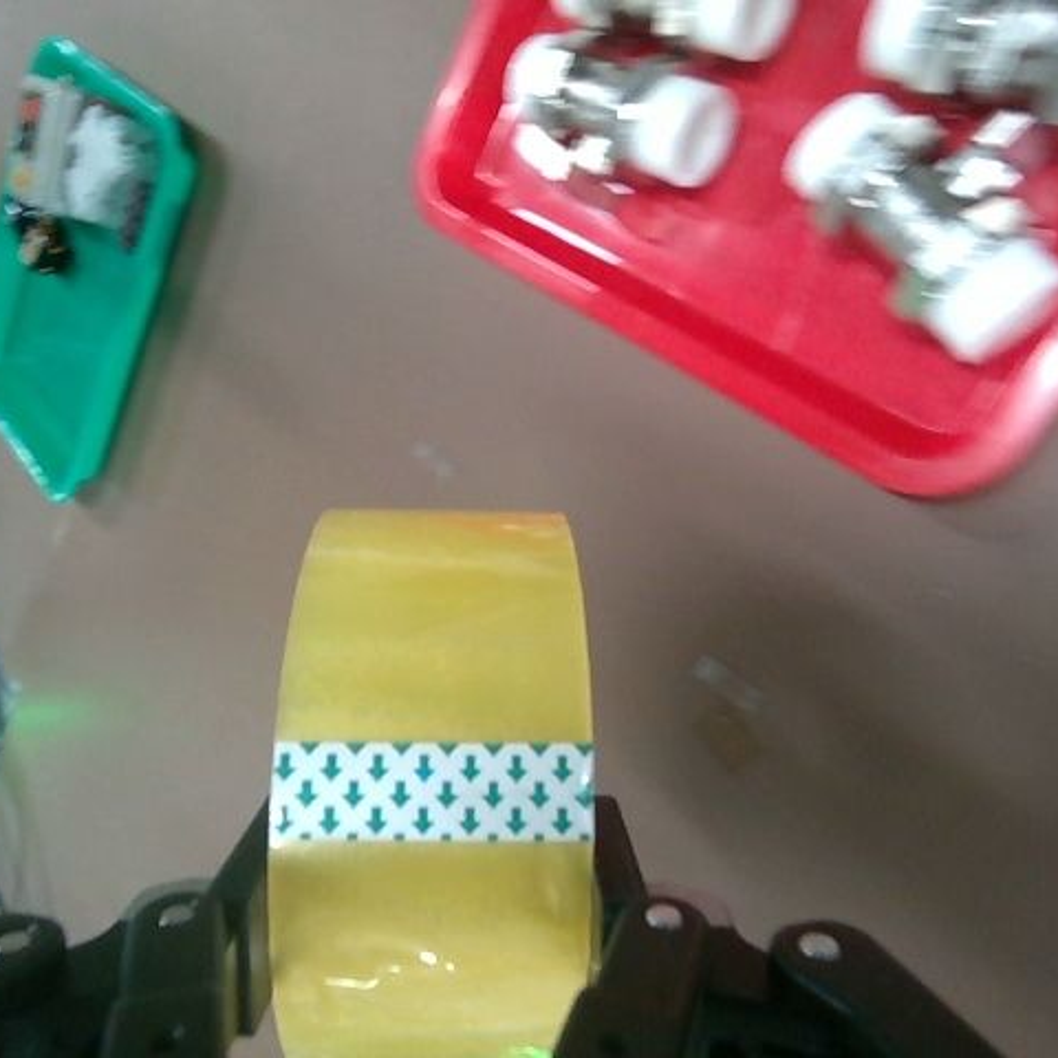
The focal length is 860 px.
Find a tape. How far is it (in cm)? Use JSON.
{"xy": [433, 902], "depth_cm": 11.0}
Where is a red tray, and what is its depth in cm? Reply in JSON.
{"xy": [715, 276], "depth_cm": 38.6}
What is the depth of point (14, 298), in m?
0.808
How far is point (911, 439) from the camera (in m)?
0.326
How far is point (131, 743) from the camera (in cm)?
71.1
